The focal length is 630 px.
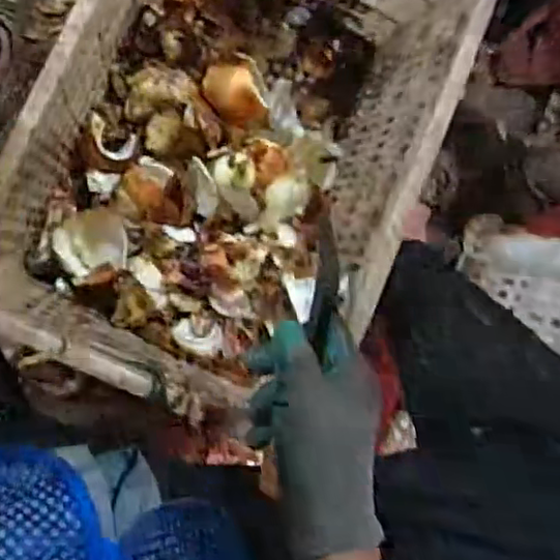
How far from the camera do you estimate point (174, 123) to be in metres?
0.731

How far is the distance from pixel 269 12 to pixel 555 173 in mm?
503

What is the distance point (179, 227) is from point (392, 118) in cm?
28.0

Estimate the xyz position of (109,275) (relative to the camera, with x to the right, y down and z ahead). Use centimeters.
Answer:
(-20.3, -0.8, 73.5)

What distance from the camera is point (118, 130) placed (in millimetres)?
783

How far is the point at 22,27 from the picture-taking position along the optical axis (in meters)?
0.751

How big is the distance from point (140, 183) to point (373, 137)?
288 mm

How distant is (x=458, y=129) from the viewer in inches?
39.60

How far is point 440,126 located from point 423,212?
288 mm

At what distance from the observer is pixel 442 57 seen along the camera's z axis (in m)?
0.648

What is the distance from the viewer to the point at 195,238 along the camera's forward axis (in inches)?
29.06

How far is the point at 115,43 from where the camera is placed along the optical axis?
0.727 meters

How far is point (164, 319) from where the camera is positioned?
2.426ft

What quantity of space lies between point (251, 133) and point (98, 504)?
50.9 cm

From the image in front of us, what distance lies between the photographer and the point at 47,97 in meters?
0.528

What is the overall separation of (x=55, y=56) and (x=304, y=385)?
347mm

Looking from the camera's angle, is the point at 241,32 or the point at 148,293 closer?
the point at 148,293

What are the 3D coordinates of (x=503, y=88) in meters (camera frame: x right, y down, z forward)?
(0.343, -0.305, 1.002)

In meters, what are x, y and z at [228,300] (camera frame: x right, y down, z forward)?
(-0.063, 0.018, 0.746)
